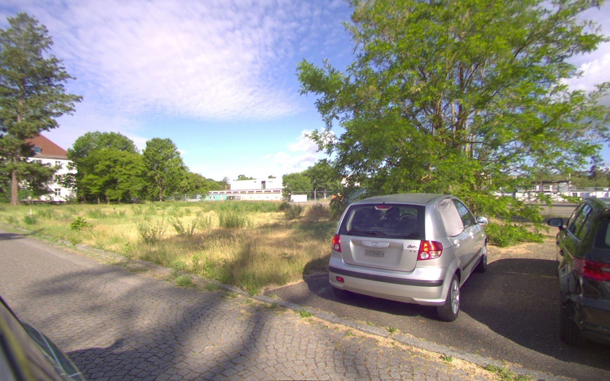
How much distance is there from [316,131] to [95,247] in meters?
8.02

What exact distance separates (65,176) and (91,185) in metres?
20.4

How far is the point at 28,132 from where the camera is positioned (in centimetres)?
4563

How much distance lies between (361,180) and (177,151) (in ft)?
178

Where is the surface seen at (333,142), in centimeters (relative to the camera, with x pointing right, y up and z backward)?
(118, 162, -1122)

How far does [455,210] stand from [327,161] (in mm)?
5189

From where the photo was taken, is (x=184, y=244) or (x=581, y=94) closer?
(x=581, y=94)

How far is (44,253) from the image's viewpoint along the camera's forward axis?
8967 millimetres

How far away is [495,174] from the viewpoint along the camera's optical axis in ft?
26.7

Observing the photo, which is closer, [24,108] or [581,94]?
[581,94]

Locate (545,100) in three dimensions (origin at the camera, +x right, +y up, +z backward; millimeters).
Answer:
(7325, 2584, -9460)

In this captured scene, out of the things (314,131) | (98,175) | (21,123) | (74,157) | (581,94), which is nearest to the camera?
(581,94)

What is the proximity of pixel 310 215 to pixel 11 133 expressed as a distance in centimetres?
5213

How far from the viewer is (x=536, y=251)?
721cm

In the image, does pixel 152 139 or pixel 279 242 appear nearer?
pixel 279 242

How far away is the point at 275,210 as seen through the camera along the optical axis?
22743 mm

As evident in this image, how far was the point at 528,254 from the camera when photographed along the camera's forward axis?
23.0 feet

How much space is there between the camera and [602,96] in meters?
6.81

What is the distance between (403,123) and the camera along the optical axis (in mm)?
7810

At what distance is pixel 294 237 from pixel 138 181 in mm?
53227

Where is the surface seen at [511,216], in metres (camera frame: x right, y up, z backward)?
(6.18, -0.77, -9.28)

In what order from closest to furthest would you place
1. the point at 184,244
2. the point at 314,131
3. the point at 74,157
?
the point at 184,244 → the point at 314,131 → the point at 74,157

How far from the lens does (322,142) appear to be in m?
11.5
